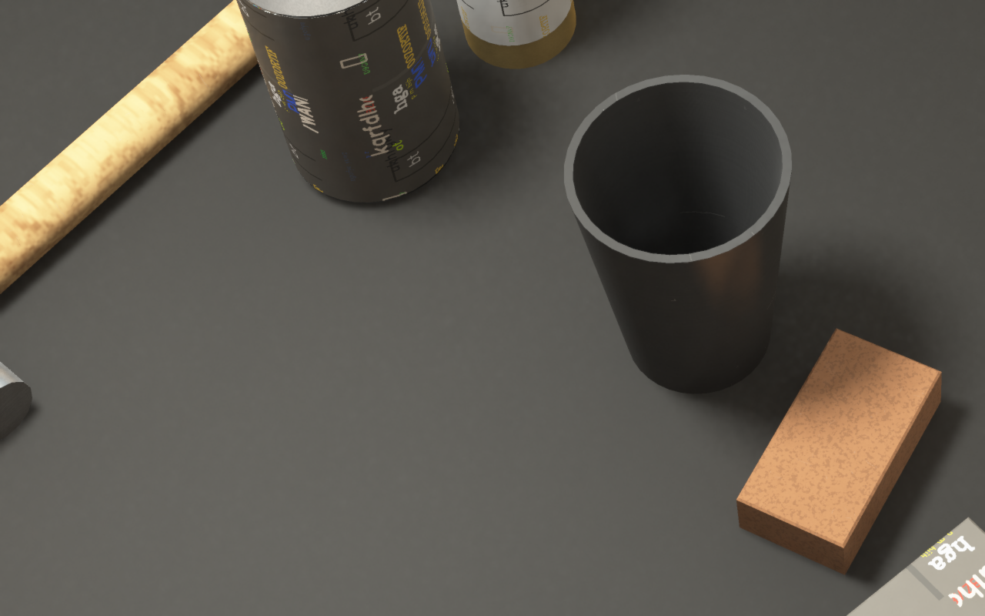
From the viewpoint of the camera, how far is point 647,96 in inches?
32.95

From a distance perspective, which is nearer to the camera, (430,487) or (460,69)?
(430,487)

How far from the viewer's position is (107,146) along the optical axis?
95.2cm

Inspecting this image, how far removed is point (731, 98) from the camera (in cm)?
83.0

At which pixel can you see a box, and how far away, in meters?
(839,450), 0.845 meters

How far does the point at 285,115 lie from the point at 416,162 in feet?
0.174

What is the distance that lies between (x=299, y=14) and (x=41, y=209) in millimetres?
151

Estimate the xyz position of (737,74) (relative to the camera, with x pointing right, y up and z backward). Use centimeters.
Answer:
(9.4, 8.9, -96.0)

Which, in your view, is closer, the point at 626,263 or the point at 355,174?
the point at 626,263

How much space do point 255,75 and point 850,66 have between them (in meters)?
0.233

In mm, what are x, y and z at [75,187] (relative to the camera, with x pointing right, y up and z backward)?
(-157, 45, -947)

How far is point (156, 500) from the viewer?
2.941 ft

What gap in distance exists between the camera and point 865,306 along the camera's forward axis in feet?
2.948

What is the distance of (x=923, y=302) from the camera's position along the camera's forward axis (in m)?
0.896

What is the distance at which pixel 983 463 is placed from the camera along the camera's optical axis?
0.860m

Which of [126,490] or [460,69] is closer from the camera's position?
[126,490]

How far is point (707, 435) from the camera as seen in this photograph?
88.0cm

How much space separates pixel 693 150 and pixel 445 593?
0.174 m
